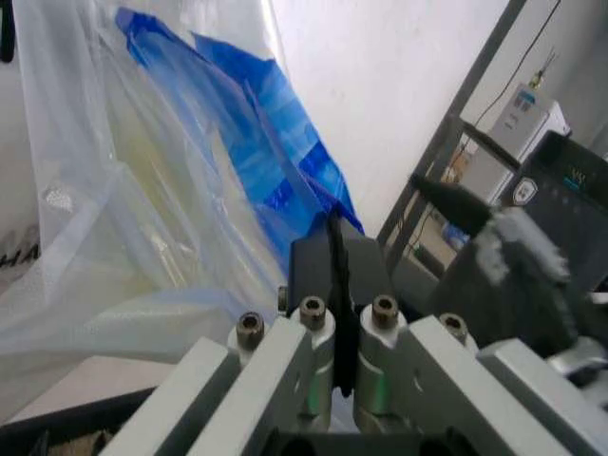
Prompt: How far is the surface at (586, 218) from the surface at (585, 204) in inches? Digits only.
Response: 0.7

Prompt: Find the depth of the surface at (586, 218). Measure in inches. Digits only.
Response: 21.4

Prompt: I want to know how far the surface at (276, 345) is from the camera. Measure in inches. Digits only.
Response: 2.9

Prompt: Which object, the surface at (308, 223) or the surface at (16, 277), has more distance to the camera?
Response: surface at (16, 277)

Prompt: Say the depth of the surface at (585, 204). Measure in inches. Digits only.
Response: 21.4

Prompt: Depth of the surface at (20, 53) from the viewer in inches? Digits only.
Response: 7.2

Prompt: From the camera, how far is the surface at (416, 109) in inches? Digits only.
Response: 20.8

